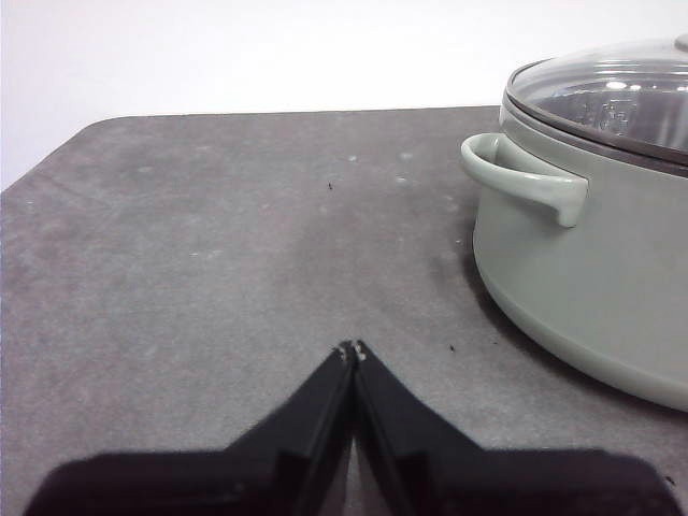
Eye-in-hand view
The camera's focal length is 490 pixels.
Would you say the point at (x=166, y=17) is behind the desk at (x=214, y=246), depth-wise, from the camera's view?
yes
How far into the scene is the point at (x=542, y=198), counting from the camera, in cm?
Approximately 22.5 centimeters.
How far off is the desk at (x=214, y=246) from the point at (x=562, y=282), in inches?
Estimated: 10.9 inches.
